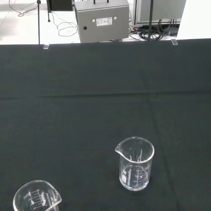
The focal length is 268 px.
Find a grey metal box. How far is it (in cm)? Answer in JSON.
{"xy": [103, 19], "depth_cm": 205.5}
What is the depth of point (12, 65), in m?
0.94
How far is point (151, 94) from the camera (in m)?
0.81
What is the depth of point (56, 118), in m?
0.73
